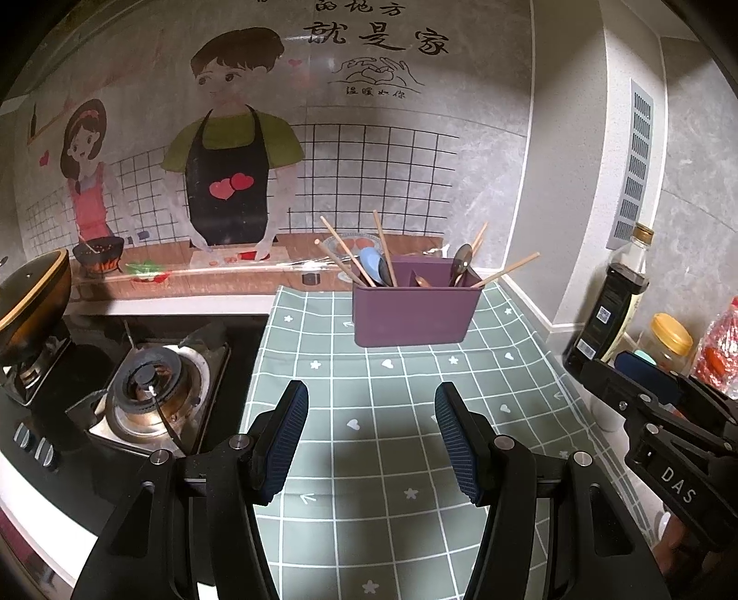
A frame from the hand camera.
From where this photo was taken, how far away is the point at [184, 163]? 37.3 cm
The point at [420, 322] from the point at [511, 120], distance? 40.9 cm
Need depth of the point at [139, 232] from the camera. 42.4 cm
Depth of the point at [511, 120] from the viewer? 38.4 cm
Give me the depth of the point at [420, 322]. 40.6 cm
